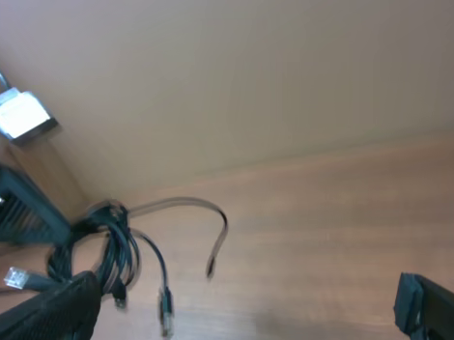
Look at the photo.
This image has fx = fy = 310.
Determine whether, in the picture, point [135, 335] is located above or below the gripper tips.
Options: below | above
below

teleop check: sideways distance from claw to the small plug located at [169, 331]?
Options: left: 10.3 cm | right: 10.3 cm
left: 10.3 cm

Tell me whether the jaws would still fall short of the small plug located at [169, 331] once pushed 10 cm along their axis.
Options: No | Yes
Yes

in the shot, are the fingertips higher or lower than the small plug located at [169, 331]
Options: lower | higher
higher

